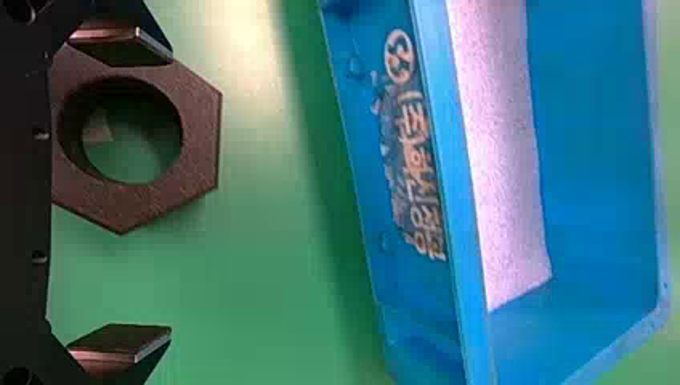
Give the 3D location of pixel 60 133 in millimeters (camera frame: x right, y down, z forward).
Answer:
(-125, -27, 152)

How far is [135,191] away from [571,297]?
0.372 metres

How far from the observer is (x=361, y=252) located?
27.8 cm

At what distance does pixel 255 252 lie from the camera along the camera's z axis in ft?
0.792

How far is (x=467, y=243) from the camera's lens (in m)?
0.186

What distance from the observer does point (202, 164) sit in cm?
17.7

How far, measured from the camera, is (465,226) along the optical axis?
185 mm

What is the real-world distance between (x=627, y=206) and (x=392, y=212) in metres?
0.210

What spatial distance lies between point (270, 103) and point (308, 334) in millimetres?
172

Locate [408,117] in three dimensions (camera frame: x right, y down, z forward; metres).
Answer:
(0.041, -0.049, 0.216)

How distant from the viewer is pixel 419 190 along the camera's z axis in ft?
0.733

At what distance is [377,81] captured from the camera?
23.6cm

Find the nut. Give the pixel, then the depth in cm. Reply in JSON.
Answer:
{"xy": [193, 153], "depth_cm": 17.4}

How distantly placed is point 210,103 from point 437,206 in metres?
0.140

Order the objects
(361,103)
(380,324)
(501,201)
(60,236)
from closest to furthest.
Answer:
(60,236) → (361,103) → (380,324) → (501,201)

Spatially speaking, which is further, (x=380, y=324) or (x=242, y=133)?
(x=380, y=324)

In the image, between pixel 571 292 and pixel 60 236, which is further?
pixel 571 292

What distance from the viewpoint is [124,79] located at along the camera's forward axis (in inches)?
6.50
